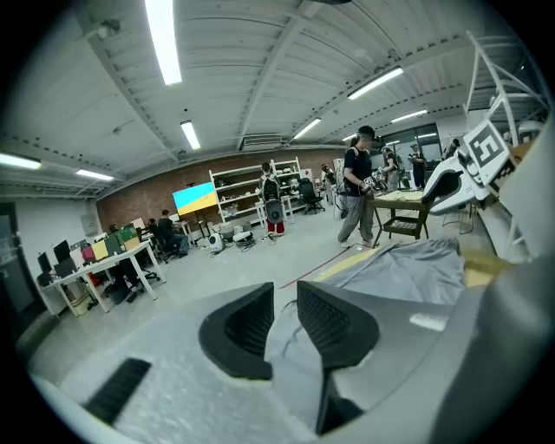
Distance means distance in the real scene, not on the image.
Q: distance between the spot at x=283, y=302 and the spot at x=301, y=126?
Estimated: 4.60 m.
Please estimate how far the spot at x=292, y=252 lies from the spot at x=243, y=174.
Around 3.46 m, point to point.
Identify the one closer to the camera: the spot at x=368, y=134 or the spot at x=283, y=302.
The spot at x=283, y=302 is closest.
am i right that the spot at x=292, y=252 is further from camera than the spot at x=349, y=117
No
What is the distance between the camera and the spot at x=243, y=174?
Depth: 4.32 m.
